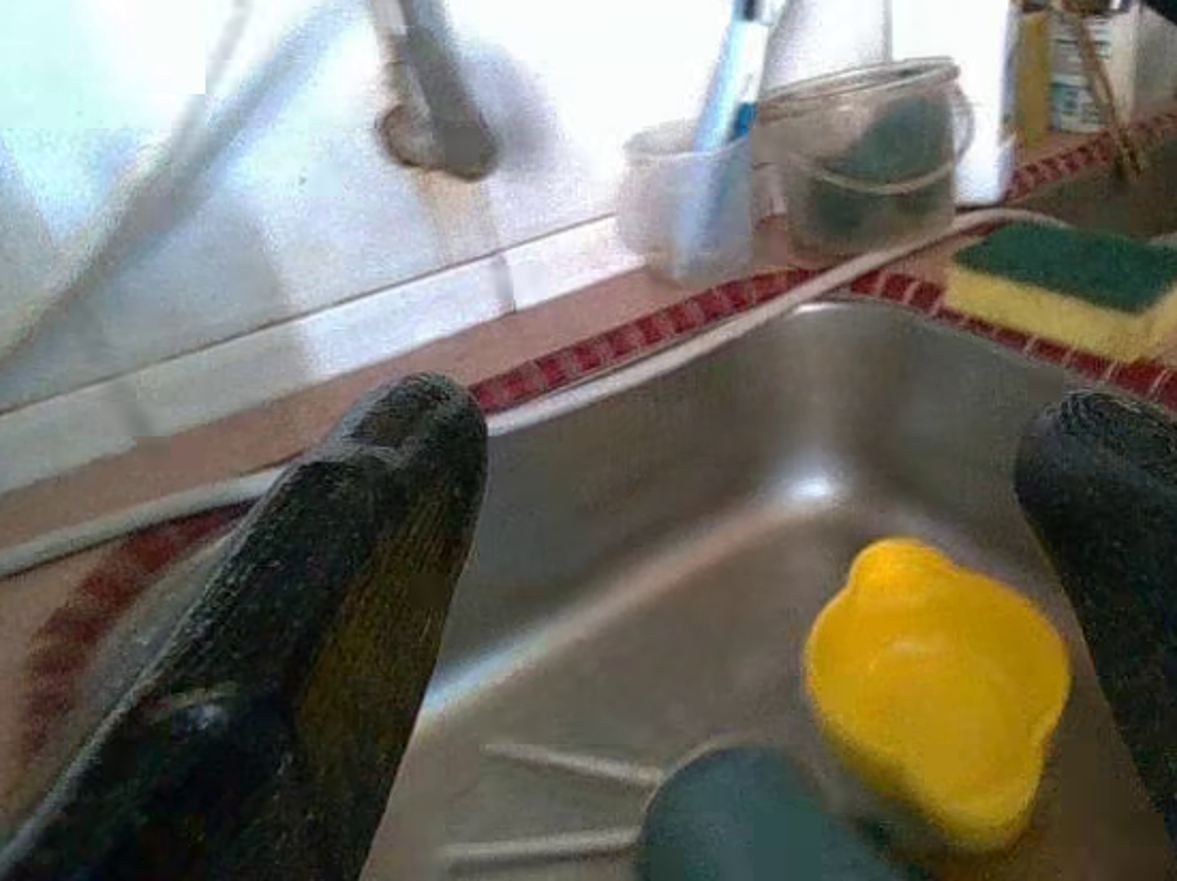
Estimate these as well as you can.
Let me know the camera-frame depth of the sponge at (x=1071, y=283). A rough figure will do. about 38 cm
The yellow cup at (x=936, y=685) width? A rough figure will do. about 11 cm
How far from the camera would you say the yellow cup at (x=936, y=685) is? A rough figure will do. about 36 cm
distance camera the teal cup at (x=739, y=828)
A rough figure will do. about 30 cm
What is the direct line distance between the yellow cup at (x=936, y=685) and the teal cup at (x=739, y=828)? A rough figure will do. about 11 cm
